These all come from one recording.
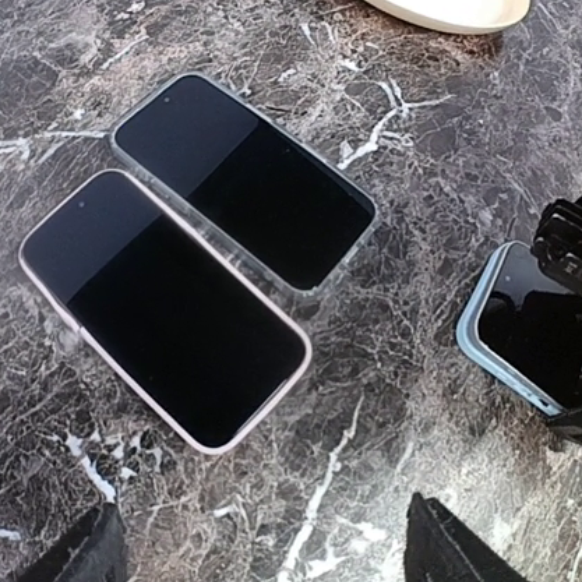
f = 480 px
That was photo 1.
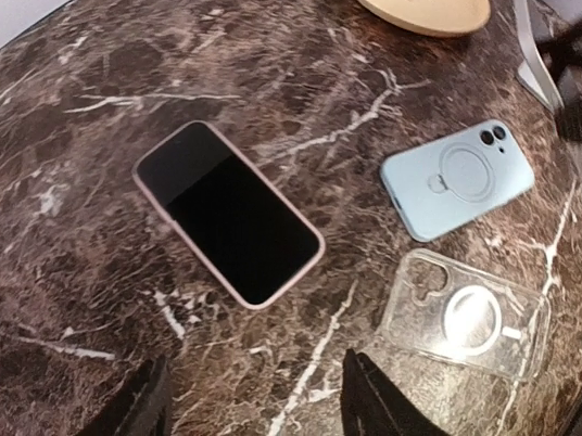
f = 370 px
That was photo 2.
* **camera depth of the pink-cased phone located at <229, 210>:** 11 inches
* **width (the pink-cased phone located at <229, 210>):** 3 inches
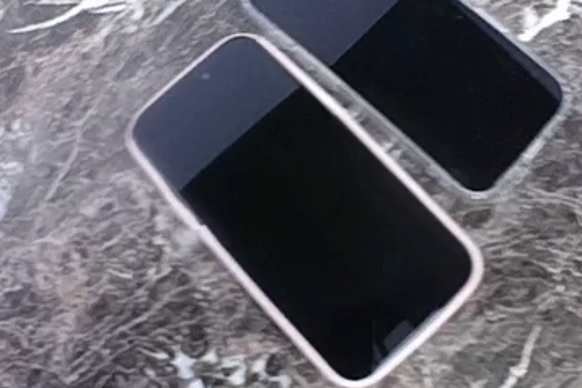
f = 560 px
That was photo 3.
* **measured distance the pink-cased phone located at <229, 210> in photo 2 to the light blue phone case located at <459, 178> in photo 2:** 8 inches
